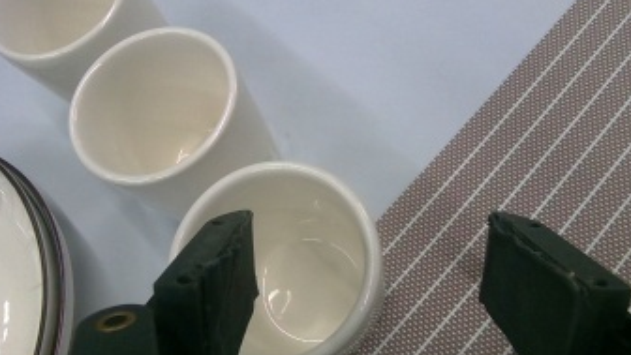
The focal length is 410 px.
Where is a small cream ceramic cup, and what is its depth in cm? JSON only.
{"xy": [168, 126], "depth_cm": 18.6}
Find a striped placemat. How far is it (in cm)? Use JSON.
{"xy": [590, 151], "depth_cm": 18.5}
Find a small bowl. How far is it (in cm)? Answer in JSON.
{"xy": [316, 239], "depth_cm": 18.4}
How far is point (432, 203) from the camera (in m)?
0.188
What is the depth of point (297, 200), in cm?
14.0
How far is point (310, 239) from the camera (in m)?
0.185
